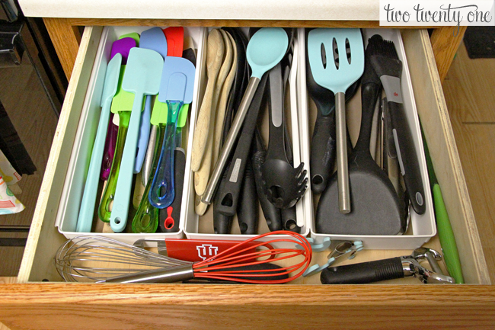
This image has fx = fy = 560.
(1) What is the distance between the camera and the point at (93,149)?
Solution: Estimated at 0.68 m.
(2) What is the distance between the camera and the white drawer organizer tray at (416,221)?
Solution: Estimated at 0.65 m.
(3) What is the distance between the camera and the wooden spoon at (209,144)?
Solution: Estimated at 0.68 m.
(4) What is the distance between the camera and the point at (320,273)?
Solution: Estimated at 0.63 m.
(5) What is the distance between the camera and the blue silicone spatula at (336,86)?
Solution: Estimated at 0.71 m.
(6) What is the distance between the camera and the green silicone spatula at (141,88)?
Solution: Estimated at 0.71 m.
